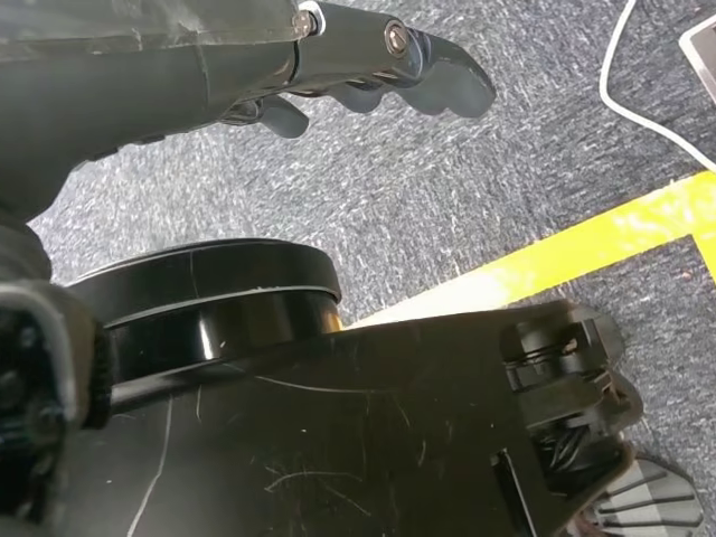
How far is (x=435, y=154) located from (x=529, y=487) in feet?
1.93

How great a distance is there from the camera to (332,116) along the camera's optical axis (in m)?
0.83

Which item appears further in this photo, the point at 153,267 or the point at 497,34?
the point at 497,34

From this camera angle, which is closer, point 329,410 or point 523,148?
point 329,410

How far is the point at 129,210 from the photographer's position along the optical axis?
3.982 feet

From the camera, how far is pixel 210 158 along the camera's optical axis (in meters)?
1.03

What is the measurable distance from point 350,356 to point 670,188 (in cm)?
52.8

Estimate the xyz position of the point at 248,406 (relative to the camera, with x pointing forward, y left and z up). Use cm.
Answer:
(13.5, 3.0, -3.8)

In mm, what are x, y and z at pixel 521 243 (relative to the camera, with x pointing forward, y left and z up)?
(624, -213, 33)

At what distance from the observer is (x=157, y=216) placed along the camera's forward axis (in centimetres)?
114.0

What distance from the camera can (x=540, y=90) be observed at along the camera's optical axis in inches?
24.29

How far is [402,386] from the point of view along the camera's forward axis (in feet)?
0.52

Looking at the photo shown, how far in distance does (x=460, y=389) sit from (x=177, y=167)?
3.479 ft

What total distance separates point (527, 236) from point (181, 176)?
0.79 meters

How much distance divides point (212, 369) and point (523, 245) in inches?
21.75

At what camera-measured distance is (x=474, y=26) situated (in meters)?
0.68

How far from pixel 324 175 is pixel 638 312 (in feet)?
1.71

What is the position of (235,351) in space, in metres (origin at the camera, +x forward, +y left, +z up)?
(0.145, 0.036, -0.025)

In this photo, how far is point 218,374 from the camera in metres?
0.14

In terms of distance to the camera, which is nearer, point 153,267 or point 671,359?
point 153,267

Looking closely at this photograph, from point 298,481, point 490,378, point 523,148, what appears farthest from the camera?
point 523,148

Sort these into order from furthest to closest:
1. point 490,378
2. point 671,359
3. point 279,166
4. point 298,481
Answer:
point 279,166
point 671,359
point 490,378
point 298,481

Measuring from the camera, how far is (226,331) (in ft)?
0.48
